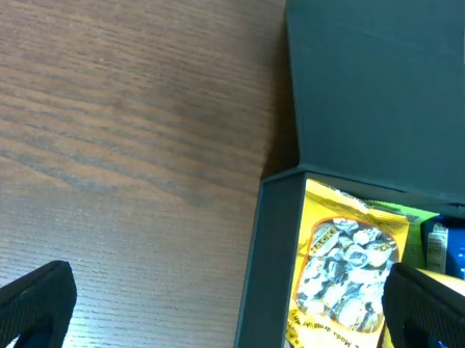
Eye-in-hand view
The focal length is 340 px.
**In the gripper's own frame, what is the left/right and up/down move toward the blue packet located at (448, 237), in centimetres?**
Move the gripper 18.4cm right and 10.5cm down.

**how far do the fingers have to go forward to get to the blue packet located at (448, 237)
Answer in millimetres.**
About 150mm along the axis.

